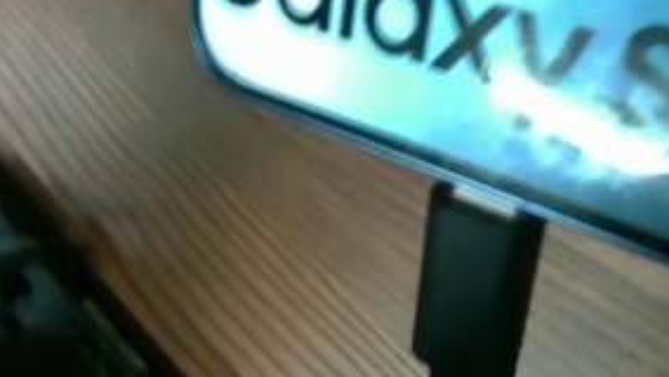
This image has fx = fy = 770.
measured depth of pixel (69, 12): 41.1 cm
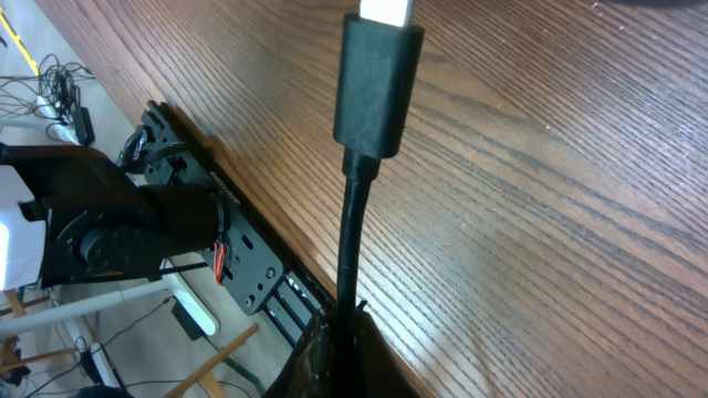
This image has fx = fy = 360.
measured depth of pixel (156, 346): 188.3 cm
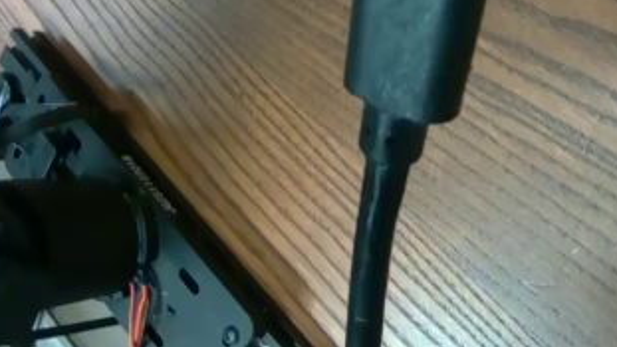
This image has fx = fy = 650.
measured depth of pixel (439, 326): 27.8 cm
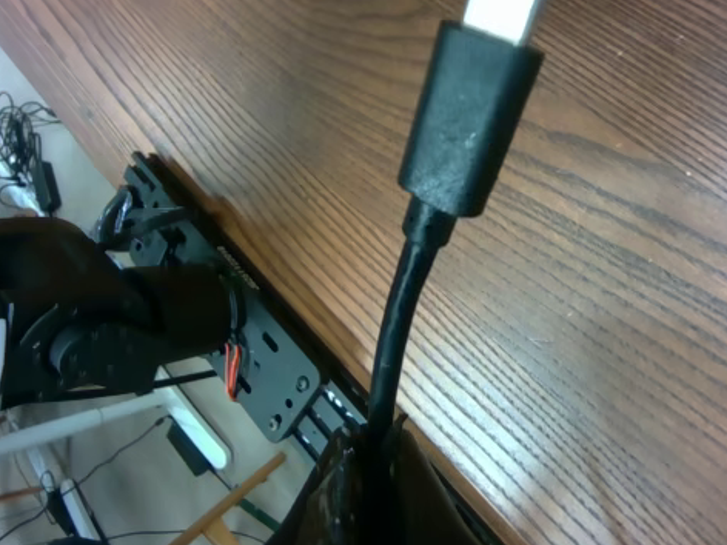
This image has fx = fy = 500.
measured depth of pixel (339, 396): 31.1 cm
